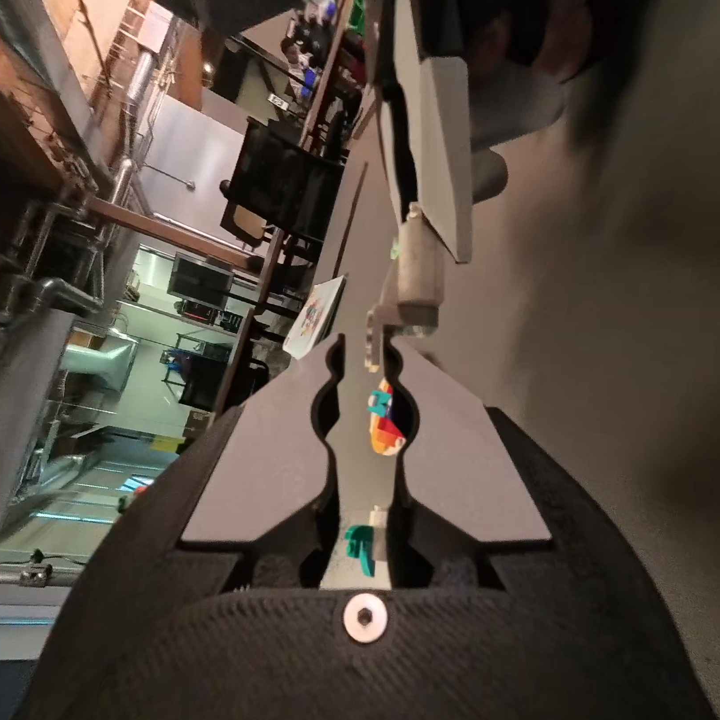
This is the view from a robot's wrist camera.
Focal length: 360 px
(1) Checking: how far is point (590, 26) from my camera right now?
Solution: About 16 cm from the camera.
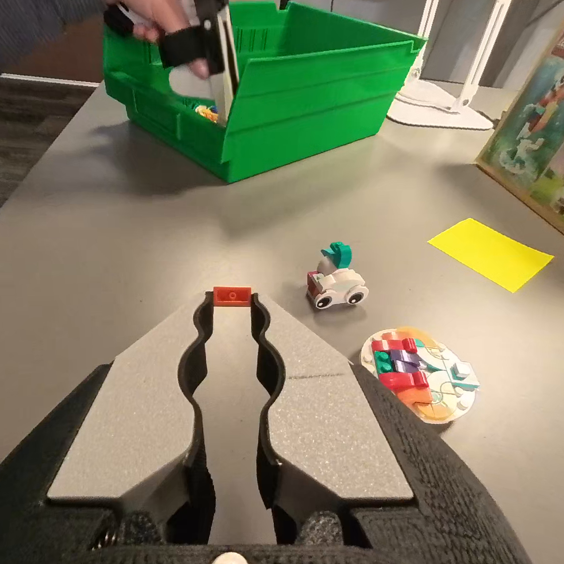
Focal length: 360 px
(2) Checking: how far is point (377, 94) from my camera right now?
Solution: About 46 cm from the camera.
